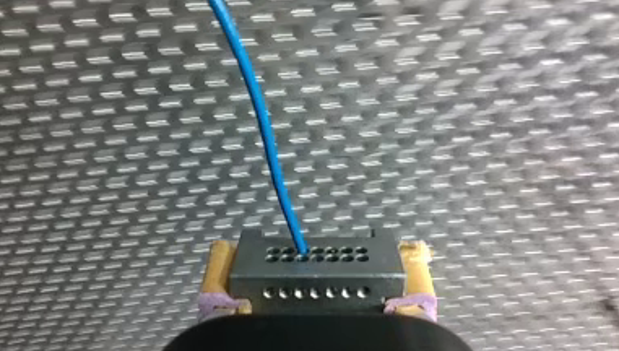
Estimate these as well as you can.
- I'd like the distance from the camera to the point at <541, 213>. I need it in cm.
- 29.4 centimeters
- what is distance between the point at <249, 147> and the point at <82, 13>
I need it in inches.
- 4.2 inches
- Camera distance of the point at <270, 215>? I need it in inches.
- 12.3 inches
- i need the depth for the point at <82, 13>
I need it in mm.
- 247 millimeters
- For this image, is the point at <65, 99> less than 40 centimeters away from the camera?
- yes
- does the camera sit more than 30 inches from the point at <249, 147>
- no
